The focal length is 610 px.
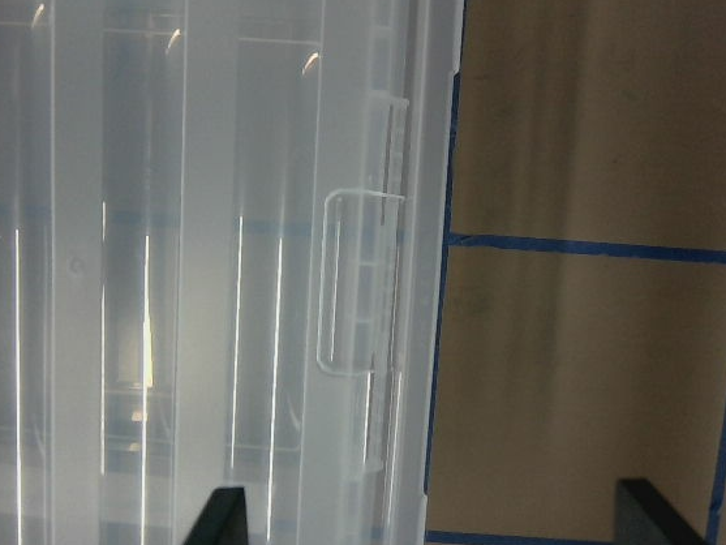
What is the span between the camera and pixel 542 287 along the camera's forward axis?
45.1 cm

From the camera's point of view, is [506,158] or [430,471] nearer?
[506,158]

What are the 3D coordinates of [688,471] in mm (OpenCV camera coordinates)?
(255, 155, 464)

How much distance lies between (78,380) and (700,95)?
0.485 metres

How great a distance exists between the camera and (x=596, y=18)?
42.8 cm

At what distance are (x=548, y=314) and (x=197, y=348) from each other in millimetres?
257

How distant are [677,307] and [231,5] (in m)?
0.386

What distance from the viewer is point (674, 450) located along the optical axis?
18.20 inches

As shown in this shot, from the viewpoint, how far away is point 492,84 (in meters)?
0.435

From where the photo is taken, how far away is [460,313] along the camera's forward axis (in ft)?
1.495

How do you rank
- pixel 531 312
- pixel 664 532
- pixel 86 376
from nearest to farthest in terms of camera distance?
pixel 664 532
pixel 86 376
pixel 531 312

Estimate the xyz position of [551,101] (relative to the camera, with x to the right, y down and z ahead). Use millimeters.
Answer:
(137, -124, 436)

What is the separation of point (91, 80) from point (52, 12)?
1.98 inches

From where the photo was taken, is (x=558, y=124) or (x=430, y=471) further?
(x=430, y=471)

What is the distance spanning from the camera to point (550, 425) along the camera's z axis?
0.463 m

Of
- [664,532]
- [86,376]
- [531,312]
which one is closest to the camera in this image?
[664,532]

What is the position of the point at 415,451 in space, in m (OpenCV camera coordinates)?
(0.026, 0.089, 0.301)

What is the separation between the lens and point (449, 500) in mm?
473

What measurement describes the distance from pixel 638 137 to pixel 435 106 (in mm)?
231

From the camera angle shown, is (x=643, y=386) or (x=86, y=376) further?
(x=643, y=386)

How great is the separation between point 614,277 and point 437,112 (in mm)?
242

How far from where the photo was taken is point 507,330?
456 millimetres

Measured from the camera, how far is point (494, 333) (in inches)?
17.97
